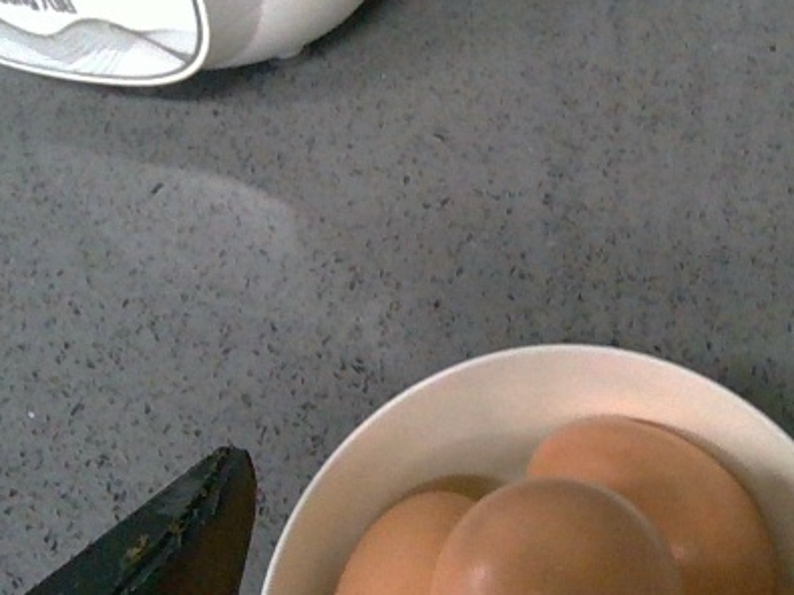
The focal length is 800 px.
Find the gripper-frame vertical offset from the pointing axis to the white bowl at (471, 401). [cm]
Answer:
Down by 4.4 centimeters
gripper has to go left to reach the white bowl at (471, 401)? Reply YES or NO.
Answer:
YES
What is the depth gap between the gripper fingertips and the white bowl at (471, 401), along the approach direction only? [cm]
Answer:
Approx. 7.0 centimeters
